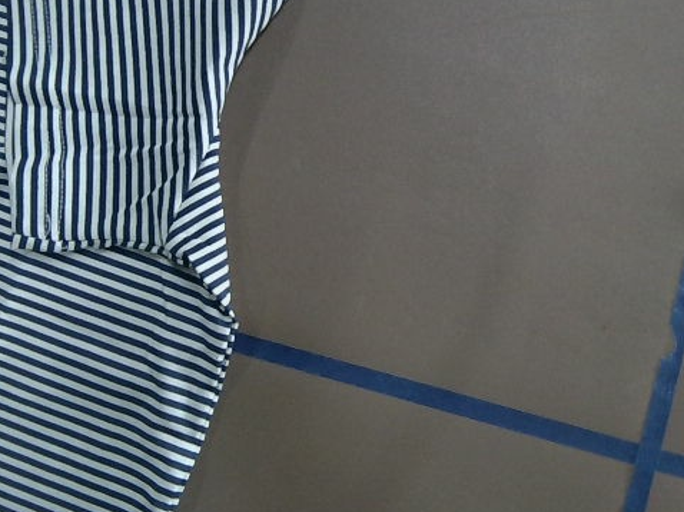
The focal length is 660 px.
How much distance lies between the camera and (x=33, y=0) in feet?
1.04

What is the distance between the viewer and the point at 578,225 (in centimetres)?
31.7

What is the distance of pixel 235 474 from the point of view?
30.8 centimetres

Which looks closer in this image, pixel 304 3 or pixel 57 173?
pixel 57 173

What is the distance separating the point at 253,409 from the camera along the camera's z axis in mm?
310

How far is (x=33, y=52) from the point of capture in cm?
31.3

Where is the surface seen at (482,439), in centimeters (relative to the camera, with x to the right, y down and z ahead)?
(6.5, 8.5, 31.0)

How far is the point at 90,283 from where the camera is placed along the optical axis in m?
0.30

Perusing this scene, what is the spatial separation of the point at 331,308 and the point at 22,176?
155mm

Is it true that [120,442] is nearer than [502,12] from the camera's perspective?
Yes

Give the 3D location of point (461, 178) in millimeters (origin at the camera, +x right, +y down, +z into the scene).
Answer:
(57, -37, 318)

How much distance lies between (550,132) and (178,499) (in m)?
0.24

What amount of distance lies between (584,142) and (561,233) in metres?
0.05

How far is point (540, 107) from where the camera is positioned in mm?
320

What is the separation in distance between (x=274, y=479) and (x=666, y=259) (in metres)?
0.21

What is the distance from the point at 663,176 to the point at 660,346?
0.08m

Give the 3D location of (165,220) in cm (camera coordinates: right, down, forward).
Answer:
(-8.2, -1.6, 30.3)

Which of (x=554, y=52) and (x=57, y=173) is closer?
(x=57, y=173)

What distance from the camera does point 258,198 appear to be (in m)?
0.32

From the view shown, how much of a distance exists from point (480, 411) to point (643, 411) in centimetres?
7.5

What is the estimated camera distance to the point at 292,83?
1.052ft
